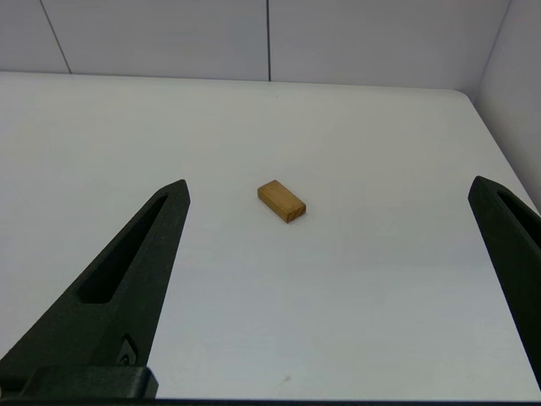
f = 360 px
Operator: Camera-to-point at (454, 39) range? Use mm.
Robot: 627 mm or so.
Operator: How far away does the rectangular block at (281, 201) sit from the point where this was shot? Use mm. If something is missing from the image, reply 'none'.
Robot: Around 424 mm.
Operator: Which is nearer to us in this shot, the point at (255, 237) or the point at (466, 89)?
Robot: Closer: the point at (255, 237)
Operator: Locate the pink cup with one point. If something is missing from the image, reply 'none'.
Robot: none
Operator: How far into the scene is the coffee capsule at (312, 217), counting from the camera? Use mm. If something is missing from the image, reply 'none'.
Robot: none
